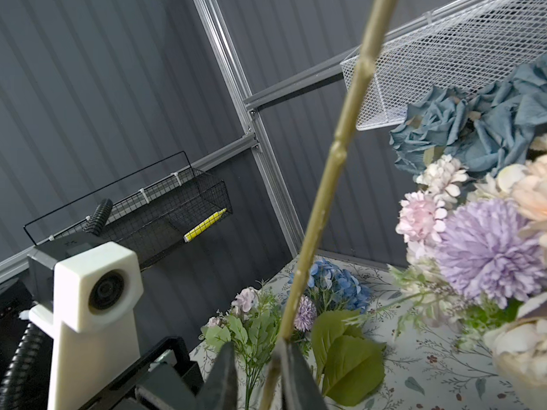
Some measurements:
- What is the true 3D distance from the point at [4, 402] to the point at [239, 101]?
- 0.789 m
- Which of these two is further from the camera: the point at [156, 355], the point at [239, 101]?
- The point at [239, 101]
- Which is the far one, the point at [264, 85] or the point at [127, 96]?
- The point at [264, 85]
- distance from camera to the point at [4, 402]?
- 0.147 m
- distance camera the point at [444, 345]
- 0.507 m
- depth from camera for the point at [153, 65]
- 0.704 m
